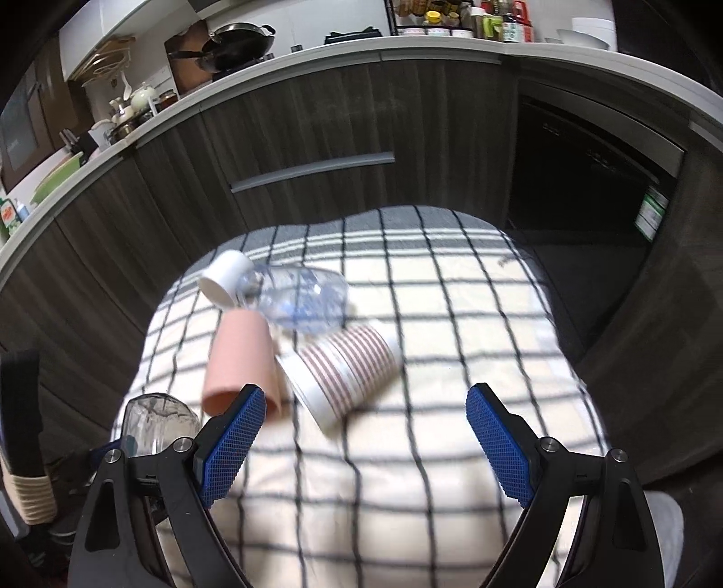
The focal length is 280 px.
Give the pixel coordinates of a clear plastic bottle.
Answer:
[301,299]

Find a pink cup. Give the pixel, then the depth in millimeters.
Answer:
(242,362), 218 millimeters

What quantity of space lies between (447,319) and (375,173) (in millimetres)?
719

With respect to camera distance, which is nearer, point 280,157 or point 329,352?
point 329,352

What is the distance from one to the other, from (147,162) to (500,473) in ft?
4.148

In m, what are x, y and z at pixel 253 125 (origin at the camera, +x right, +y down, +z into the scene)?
(-0.358, -0.587, 0.689)

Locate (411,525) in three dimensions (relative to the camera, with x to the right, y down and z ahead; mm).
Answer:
(36, 168, 168)

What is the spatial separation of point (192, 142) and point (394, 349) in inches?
39.05

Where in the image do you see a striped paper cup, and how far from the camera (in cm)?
[348, 371], 21.1 cm

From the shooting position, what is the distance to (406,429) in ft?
0.736

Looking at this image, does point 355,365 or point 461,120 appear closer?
point 355,365

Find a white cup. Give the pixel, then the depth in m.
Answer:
(224,277), 0.311 m

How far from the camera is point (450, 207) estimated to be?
3.036 ft

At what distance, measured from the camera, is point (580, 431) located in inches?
7.21

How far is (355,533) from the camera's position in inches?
6.67

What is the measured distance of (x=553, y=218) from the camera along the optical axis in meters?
0.579

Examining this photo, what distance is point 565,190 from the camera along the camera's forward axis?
1.618 ft

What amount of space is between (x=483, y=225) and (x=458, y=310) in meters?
0.183

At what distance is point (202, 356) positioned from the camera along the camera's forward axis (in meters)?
0.307

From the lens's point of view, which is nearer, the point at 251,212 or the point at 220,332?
the point at 220,332

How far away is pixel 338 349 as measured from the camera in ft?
0.715
